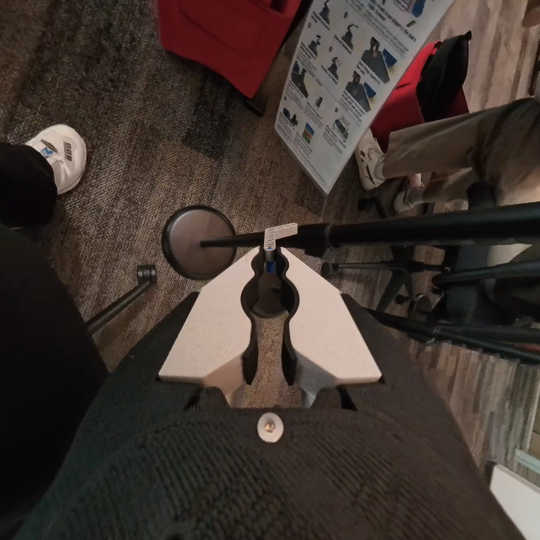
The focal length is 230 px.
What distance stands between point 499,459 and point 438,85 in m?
3.898

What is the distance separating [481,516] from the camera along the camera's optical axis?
0.040 m

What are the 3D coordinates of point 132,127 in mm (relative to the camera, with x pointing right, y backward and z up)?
(-391, -643, 403)

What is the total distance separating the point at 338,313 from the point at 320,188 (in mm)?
650

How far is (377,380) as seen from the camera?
0.063m

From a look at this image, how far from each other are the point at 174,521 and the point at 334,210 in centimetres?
111.4

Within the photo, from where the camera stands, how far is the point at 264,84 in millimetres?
809

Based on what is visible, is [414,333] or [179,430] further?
[414,333]

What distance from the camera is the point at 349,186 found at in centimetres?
109.4

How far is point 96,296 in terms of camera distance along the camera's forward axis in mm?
632

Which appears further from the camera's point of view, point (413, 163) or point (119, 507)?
point (413, 163)

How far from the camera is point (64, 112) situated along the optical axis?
57.0 cm

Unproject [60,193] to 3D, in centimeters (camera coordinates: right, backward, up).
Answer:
(-52.7, -57.1, 19.3)

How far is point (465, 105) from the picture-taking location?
1055mm

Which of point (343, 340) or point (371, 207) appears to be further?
point (371, 207)

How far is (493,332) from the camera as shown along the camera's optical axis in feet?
1.981

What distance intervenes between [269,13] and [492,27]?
227.7 cm
